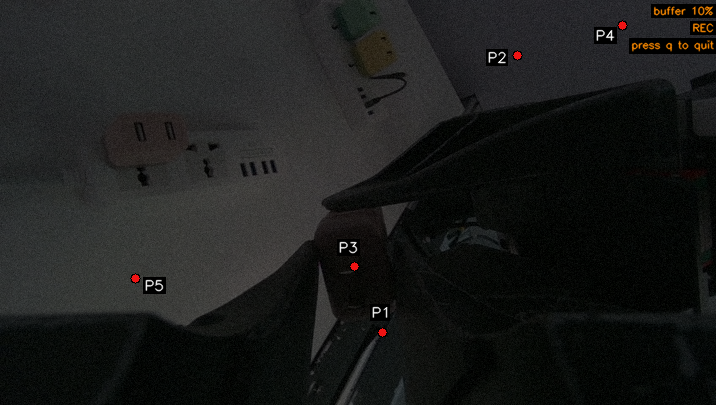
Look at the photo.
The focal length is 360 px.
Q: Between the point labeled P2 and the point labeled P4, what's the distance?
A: Roughly 16 centimeters.
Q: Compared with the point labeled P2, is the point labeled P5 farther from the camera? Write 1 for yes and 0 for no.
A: 0
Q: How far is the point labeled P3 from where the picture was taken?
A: Depth: 14 centimeters.
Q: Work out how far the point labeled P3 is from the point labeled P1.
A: It's about 33 centimeters.
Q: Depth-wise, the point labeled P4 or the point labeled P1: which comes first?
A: The point labeled P1 sits closer.
